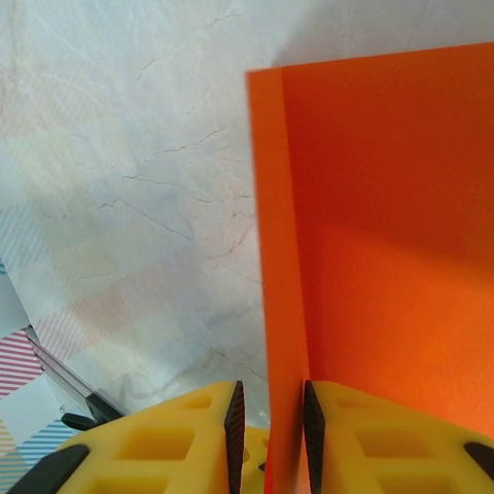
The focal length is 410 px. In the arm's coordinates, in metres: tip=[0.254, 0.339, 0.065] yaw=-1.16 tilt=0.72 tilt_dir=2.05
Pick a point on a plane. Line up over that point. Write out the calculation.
Plane: pixel (436, 257)
Where the gripper would land: (373, 306)
Offset right in the image ≈ 0.015 m
Offset up in the image ≈ 0.022 m
Image right, in the arm's axes = (cos(yaw), sin(yaw)) = (cos(-1.16), sin(-1.16)) = (0.399, -0.917)
Image up, in the arm's axes = (-sin(yaw), cos(yaw)) = (0.917, 0.399)
Move = offset right × image right + offset up × image up = 0.015 × (0.399, -0.917) + 0.022 × (0.917, 0.399) = (0.026, -0.005) m
Target = tip + move = (0.254, 0.339) + (0.026, -0.005) = (0.280, 0.334) m
Distance to move = √(0.026² + (-0.005)²) = 0.026 m
Lined up before moving (within 0.02 m)? 0.026 ≥ 0.02, so no
